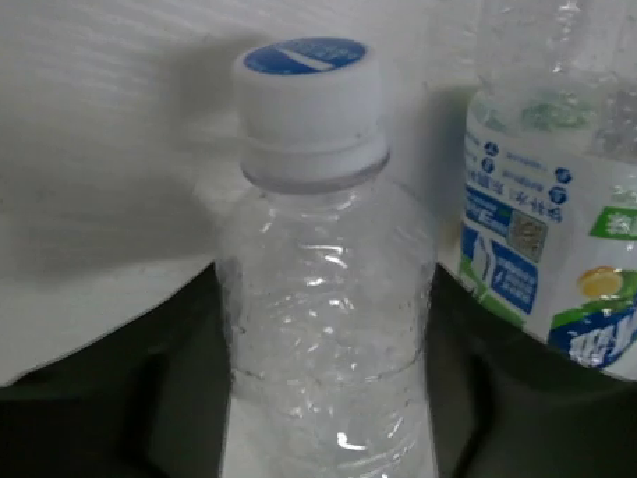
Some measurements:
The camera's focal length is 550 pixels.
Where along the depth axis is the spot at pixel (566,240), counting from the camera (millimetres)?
about 127 millimetres

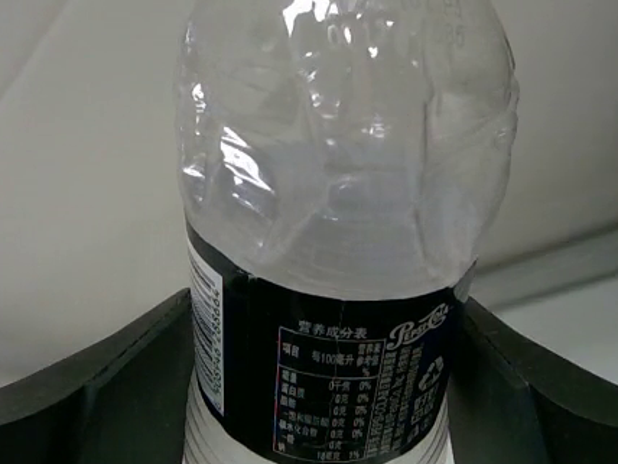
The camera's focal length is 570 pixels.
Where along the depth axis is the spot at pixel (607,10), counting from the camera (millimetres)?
about 310 millimetres

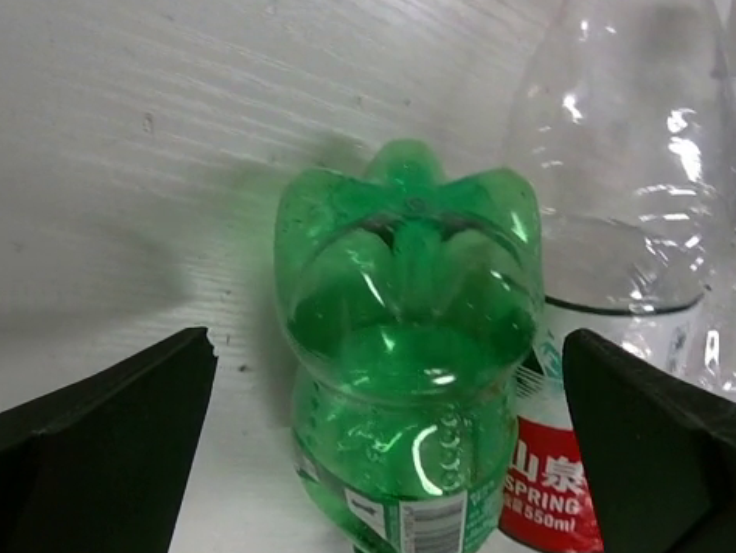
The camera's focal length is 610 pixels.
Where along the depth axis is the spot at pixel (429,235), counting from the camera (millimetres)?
about 120 millimetres

